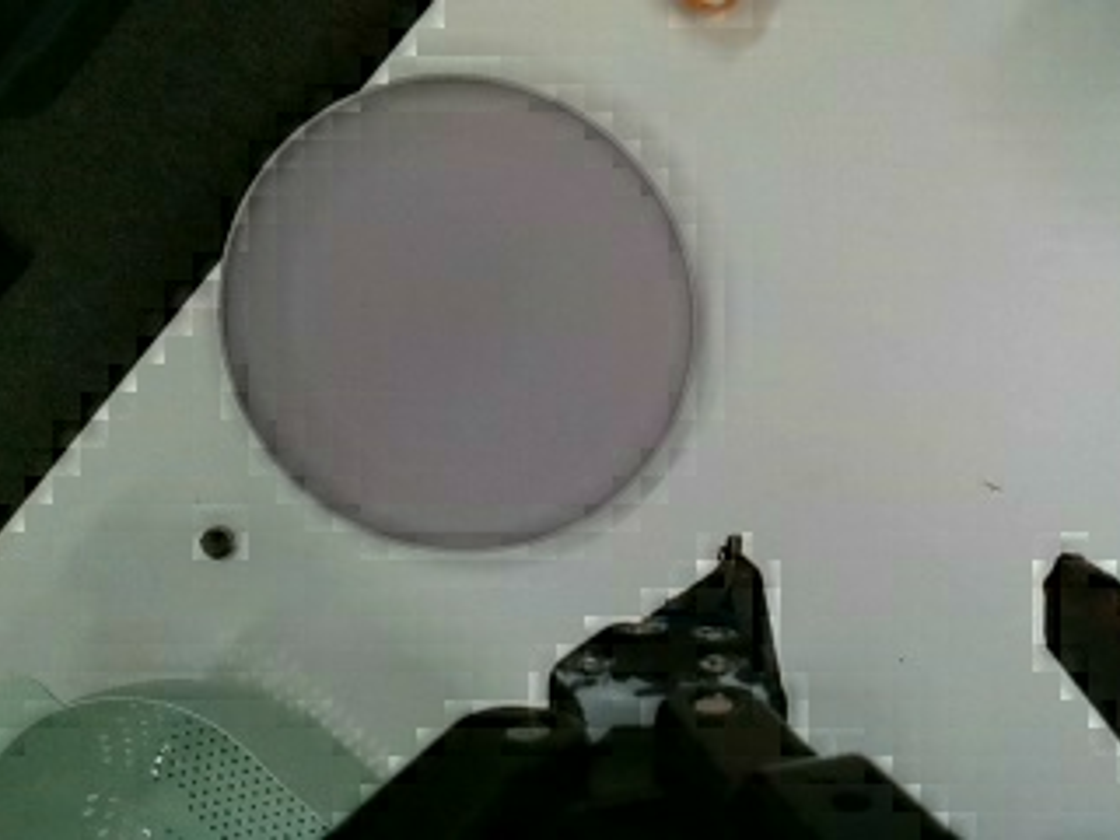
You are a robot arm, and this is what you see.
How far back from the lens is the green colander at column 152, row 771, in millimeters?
465mm.
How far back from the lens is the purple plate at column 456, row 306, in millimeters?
487mm.
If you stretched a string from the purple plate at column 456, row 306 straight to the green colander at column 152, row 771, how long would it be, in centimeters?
24.0cm.
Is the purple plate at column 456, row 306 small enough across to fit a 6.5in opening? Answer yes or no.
No.
